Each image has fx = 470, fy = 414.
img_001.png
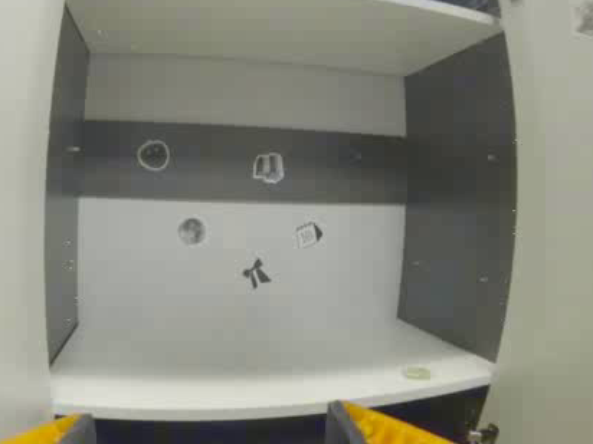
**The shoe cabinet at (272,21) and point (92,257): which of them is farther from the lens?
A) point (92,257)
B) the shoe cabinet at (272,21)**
A

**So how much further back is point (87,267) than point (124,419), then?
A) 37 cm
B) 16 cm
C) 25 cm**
C

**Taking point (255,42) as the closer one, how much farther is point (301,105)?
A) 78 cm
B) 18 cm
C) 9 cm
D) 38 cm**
C

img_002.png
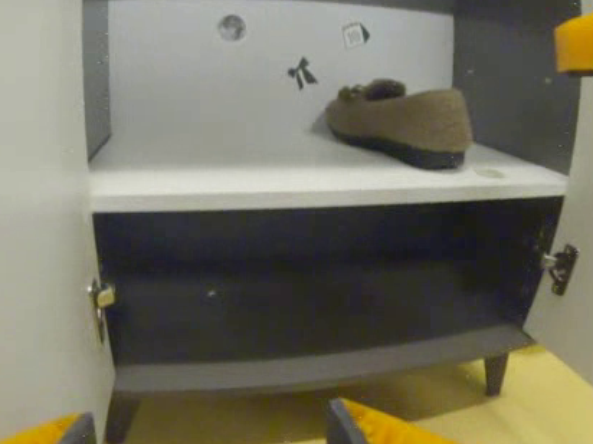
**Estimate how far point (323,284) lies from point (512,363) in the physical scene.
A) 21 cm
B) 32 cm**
B

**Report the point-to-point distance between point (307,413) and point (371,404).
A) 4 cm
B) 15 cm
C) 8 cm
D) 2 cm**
C

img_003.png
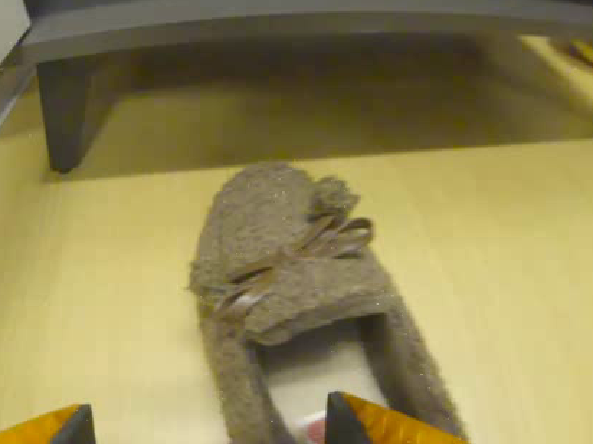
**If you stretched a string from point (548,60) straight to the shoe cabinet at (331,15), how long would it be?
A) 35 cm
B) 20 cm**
A

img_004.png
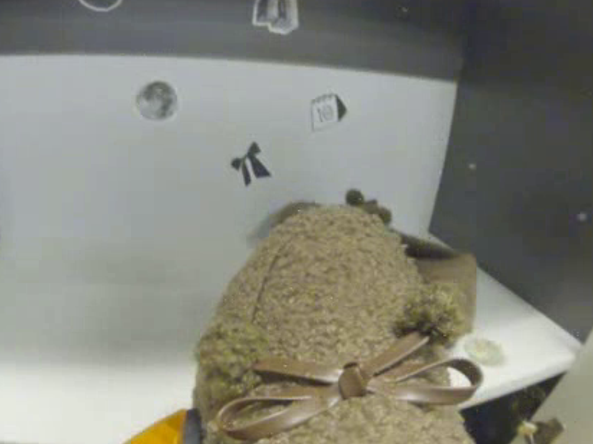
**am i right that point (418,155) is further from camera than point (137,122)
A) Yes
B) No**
A

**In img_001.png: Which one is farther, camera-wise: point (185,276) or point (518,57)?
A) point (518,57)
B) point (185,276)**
B

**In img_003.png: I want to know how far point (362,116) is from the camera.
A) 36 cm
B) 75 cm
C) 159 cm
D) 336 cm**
A

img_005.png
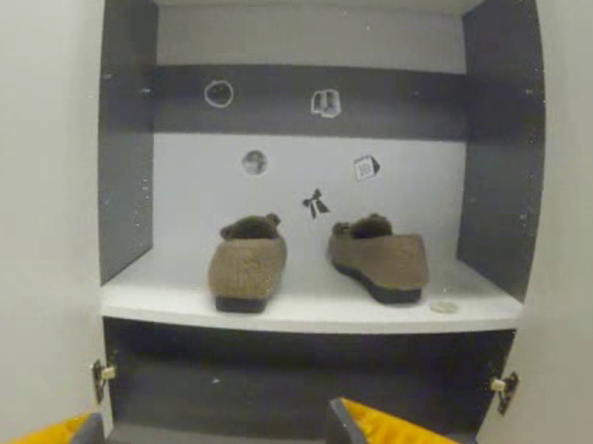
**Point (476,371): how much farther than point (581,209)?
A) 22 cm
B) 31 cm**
A

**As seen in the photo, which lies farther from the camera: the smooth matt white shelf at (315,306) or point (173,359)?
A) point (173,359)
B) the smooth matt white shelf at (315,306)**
A

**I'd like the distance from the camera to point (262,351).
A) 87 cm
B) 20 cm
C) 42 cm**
A

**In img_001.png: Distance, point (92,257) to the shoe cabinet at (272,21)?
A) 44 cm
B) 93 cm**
A

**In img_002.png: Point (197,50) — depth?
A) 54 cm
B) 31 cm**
A

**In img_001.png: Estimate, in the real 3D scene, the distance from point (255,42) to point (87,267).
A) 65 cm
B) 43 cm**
B

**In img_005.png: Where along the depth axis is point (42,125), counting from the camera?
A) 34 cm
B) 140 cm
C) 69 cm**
A

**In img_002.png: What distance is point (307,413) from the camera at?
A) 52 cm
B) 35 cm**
A

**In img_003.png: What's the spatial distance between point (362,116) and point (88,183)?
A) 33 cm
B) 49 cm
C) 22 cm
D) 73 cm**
C

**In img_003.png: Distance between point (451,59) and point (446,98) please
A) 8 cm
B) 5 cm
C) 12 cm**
A

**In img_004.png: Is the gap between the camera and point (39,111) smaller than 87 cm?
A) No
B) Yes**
B

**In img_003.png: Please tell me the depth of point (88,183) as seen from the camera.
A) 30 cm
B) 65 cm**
A

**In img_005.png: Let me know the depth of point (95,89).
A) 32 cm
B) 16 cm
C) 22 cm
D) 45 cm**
D

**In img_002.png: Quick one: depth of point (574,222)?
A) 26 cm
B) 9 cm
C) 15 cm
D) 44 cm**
D

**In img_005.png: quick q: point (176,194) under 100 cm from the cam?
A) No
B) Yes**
B

